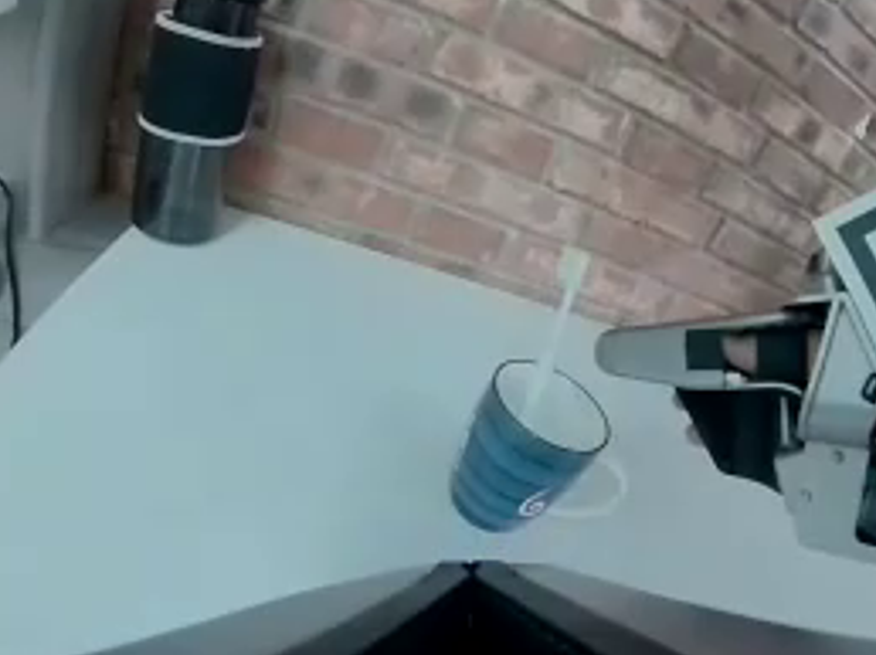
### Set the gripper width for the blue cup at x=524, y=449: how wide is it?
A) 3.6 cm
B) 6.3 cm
B)

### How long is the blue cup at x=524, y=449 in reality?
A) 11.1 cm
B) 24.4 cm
A)

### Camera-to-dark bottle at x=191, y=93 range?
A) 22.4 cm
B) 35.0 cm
B)

